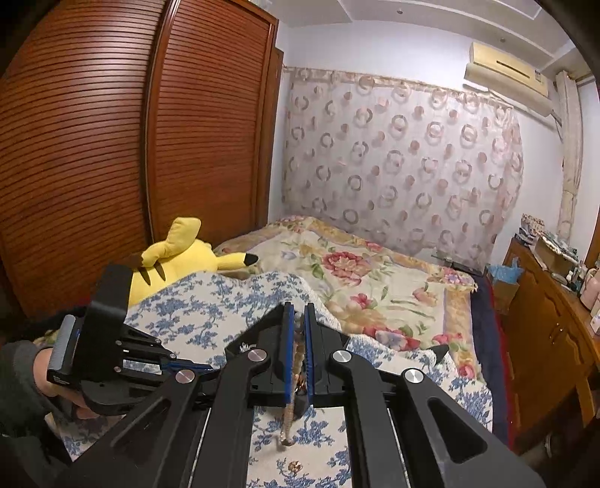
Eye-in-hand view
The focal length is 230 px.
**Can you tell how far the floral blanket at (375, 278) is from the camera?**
It's roughly 110.1 cm from the lens.

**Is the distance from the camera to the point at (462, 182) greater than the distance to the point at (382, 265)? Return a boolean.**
true

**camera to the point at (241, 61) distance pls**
That's 87.1 cm.

